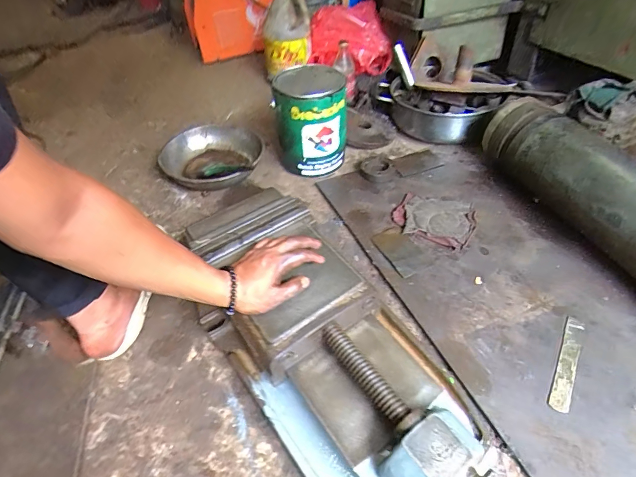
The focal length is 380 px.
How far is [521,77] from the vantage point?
44.94 inches

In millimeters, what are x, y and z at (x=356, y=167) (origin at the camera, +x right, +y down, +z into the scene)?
(99, -181, 979)

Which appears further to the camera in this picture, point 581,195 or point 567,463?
point 581,195

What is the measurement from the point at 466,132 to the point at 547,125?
21.8cm

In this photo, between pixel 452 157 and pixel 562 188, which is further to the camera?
pixel 452 157

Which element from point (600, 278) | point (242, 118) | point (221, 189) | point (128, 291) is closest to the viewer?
point (128, 291)

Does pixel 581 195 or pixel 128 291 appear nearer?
pixel 128 291

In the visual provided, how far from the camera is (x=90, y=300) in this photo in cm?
55.6

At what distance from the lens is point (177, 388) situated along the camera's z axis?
602 mm

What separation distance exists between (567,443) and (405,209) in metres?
0.487

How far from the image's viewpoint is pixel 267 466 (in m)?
0.518

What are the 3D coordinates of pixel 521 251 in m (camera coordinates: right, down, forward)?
(0.397, 0.025, 0.752)

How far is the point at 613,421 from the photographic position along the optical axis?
0.530 metres

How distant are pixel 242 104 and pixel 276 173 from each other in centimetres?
61.5

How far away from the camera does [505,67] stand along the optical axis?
1.180 meters

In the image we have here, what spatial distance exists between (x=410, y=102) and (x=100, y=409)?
37.63 inches

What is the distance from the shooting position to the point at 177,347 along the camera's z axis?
2.147ft

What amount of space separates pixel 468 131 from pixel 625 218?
404 mm

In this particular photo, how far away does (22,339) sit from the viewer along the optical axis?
45.5 cm

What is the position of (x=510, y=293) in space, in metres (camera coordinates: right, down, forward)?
(0.340, 0.098, 0.681)

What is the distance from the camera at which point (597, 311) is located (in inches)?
25.50

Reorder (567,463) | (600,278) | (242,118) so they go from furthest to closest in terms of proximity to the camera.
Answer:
(242,118), (600,278), (567,463)

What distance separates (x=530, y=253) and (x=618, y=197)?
0.553 ft
